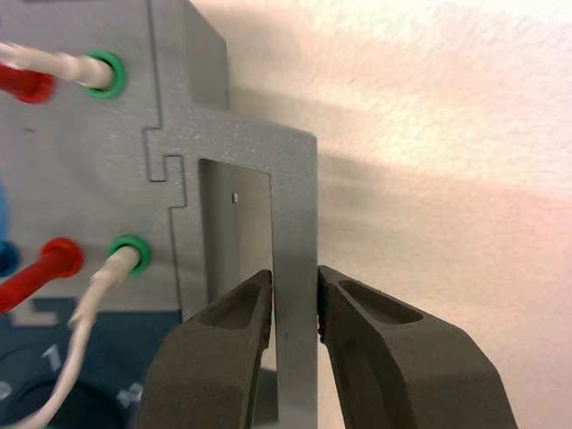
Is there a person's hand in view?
No, there is no person's hand in view.
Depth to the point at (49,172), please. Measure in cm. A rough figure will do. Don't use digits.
Twelve centimetres
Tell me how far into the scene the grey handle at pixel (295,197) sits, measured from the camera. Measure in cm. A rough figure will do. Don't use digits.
Twelve centimetres
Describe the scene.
A dark two-fingered gripper is positioned around a grey bar at the edge of a grey panel. Red and white cables or plugs attach to the panel through red and green rings on the left. A blurry, pale beige surface fills the right side.
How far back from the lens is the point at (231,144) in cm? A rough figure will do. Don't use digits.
Twelve centimetres
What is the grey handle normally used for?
It is normally used for gripping something to pull, lift or carry it.
